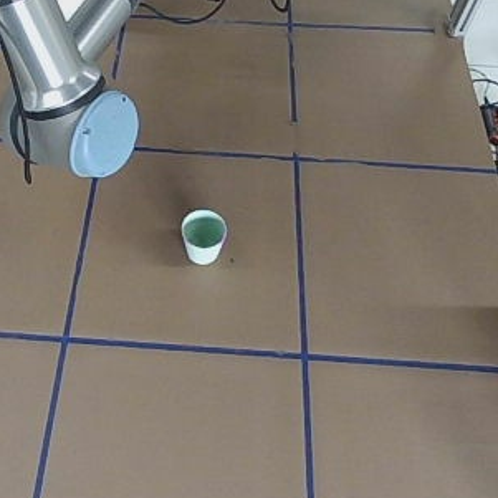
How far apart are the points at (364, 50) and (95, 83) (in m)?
0.853
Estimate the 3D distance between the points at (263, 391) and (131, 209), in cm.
40.7
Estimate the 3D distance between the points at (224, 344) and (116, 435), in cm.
22.1
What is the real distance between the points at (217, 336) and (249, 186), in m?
0.311
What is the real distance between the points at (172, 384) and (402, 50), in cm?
92.5
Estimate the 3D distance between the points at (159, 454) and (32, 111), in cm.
54.7
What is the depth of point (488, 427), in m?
0.943
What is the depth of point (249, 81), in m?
1.356
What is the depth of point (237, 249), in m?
1.122
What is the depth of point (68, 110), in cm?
76.1
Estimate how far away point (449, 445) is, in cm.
92.7
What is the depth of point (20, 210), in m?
1.164
